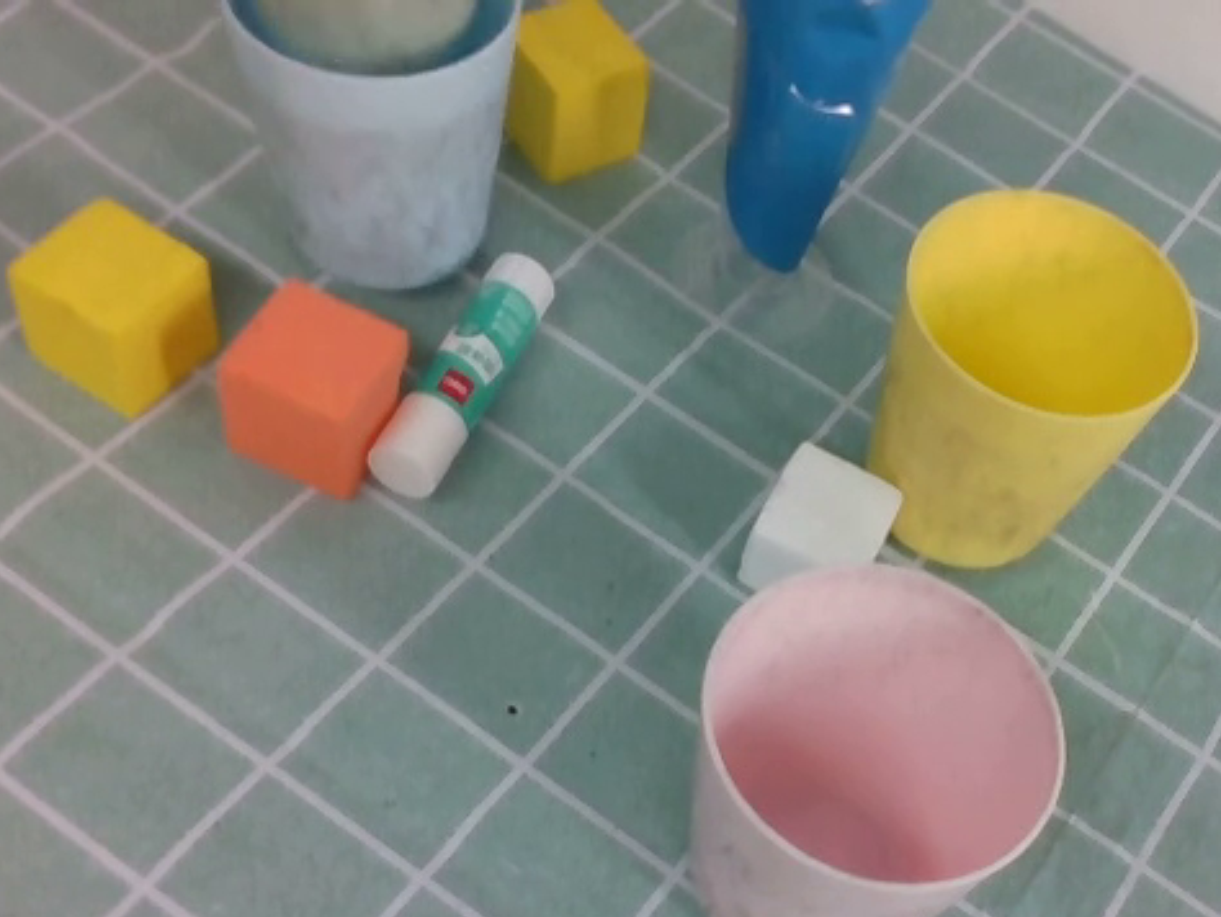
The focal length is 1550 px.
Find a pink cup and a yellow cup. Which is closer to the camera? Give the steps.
Pink cup: pixel (882, 761), depth ≈ 39.9 cm
Yellow cup: pixel (1047, 328), depth ≈ 45.6 cm
Compare the depths: 39.9 < 45.6
Closer: pink cup
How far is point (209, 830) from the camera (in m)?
0.385
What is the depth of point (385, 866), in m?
0.389
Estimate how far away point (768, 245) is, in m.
0.485
